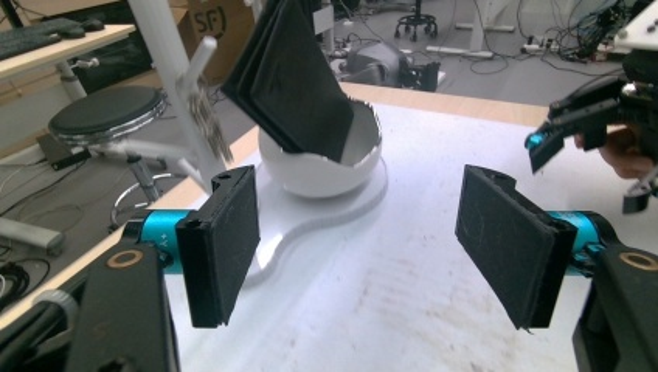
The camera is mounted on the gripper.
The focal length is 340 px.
A string stretched from point (95, 27) to point (17, 127) would measure 57 centimetres.
A string stretched from point (464, 79) to point (11, 129) would measure 246 centimetres.
A string stretched from point (557, 90) to point (185, 112) would measure 241 centimetres.
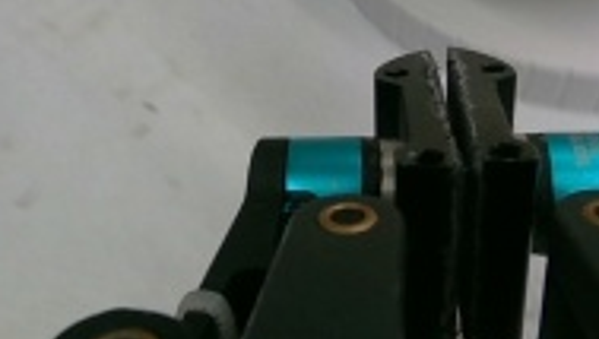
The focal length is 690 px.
A string stretched from point (7, 121) to point (546, 55) would measure 15 centimetres.
A string stretched from point (515, 305) to point (356, 96) would measure 10 centimetres.
A string stretched from point (26, 318) to point (328, 270) would measure 12 centimetres.
